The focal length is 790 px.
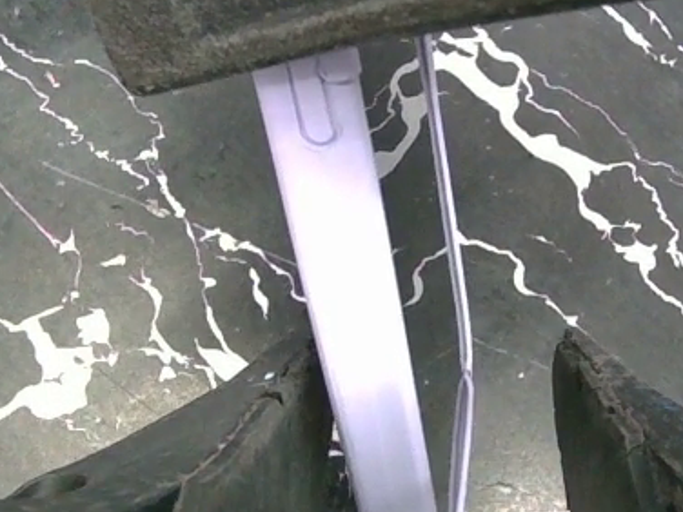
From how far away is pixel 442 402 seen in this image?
7.28 inches

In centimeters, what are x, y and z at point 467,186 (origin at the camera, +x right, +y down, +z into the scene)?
(3.4, -1.8, 20.4)

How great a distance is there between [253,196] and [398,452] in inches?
3.95

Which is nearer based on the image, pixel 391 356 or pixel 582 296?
pixel 391 356

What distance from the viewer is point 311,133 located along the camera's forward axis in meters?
0.091

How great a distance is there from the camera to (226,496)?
0.082 meters

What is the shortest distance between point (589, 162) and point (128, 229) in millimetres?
121

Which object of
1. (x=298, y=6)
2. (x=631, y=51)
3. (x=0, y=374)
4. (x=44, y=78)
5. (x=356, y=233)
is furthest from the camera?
(x=631, y=51)

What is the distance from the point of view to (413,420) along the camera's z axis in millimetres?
105

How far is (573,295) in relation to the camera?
0.650 ft

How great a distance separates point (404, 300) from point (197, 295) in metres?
0.048

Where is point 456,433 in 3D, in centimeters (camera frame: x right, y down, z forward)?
(2.7, 4.1, 18.3)

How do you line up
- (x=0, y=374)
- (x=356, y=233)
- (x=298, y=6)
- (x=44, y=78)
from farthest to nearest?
(x=44, y=78) → (x=0, y=374) → (x=356, y=233) → (x=298, y=6)

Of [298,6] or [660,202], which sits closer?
[298,6]

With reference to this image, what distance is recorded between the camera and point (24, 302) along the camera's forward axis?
0.179 m

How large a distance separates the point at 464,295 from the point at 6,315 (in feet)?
0.335

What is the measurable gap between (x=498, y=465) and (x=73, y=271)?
0.106 meters

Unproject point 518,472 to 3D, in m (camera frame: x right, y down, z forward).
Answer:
(0.042, 0.051, 0.182)

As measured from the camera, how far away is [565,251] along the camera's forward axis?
0.663ft

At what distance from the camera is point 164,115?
198 mm

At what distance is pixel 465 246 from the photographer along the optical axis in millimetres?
198

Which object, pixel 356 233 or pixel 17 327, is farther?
pixel 17 327
